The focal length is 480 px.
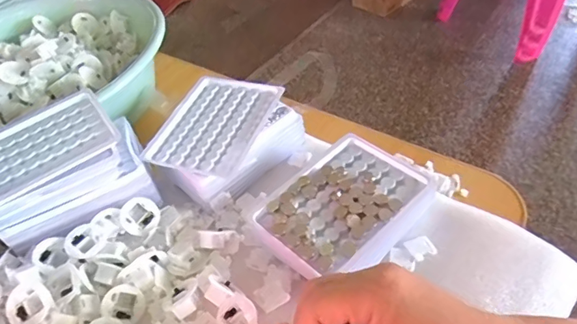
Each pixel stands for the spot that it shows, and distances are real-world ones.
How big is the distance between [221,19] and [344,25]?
57.1cm

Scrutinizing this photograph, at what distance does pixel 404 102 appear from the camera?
65.86 inches

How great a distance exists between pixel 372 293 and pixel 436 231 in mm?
168

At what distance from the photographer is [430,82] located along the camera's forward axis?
1763mm

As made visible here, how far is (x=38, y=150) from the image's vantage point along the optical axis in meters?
0.396

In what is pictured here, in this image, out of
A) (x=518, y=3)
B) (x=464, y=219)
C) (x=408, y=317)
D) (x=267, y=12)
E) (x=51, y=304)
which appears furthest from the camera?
(x=267, y=12)

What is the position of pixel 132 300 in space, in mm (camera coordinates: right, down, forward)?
(-125, 111, 380)

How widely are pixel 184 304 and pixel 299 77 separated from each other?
159.0 centimetres

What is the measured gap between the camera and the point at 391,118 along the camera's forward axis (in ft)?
5.325

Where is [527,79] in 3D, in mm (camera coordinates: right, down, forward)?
(853, -293, 1692)

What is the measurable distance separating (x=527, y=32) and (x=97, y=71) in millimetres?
1646

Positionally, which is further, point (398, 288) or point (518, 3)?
point (518, 3)

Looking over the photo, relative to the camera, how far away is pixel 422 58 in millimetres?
1868

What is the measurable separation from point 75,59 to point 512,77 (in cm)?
157.8

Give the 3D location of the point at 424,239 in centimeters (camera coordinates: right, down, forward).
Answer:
(11.4, 6.4, 39.5)

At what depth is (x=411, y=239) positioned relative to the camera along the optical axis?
40.0 centimetres

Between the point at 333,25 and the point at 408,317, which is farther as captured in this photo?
the point at 333,25

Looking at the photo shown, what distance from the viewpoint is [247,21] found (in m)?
2.220

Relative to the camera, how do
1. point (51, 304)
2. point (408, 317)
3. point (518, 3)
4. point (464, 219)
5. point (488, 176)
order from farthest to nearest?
point (518, 3), point (488, 176), point (464, 219), point (51, 304), point (408, 317)

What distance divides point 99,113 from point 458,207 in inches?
12.93

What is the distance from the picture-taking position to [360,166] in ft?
1.361

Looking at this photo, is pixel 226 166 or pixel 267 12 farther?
pixel 267 12

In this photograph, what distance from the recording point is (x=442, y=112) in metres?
1.630
